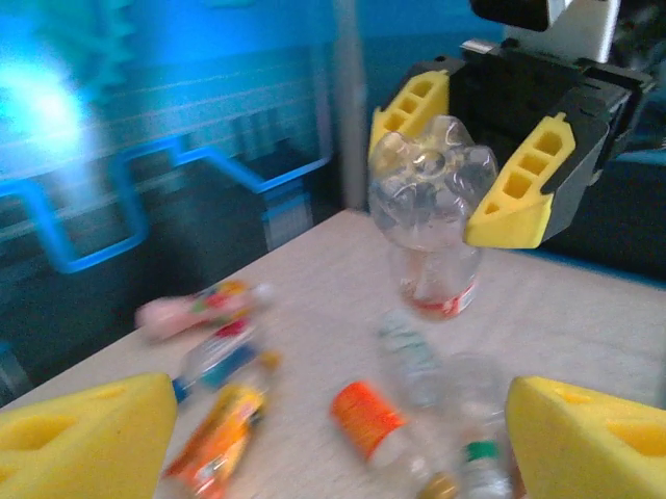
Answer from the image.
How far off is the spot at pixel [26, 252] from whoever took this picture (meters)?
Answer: 0.547
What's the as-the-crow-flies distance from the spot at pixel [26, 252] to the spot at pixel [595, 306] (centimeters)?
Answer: 85.4
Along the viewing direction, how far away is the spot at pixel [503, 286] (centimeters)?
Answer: 71.8
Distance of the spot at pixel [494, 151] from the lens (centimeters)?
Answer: 23.7
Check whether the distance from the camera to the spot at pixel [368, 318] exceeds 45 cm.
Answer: yes
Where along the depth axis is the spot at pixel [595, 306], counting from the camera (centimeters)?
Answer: 64.9
